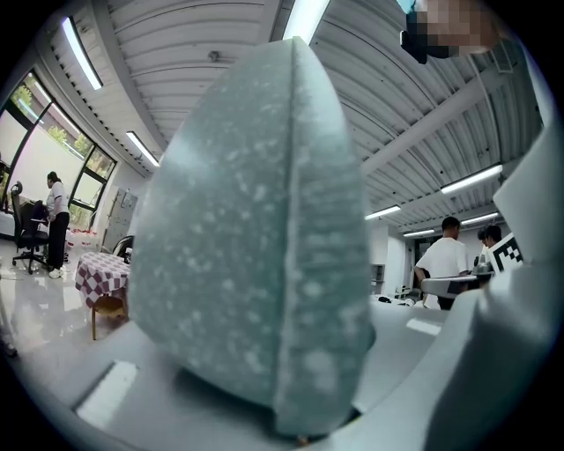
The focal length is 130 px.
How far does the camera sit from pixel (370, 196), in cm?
307.6
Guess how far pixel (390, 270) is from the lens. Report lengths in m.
4.083
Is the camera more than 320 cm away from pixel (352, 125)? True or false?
false
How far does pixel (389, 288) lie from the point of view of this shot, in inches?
156.7
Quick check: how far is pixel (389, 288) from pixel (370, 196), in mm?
3822
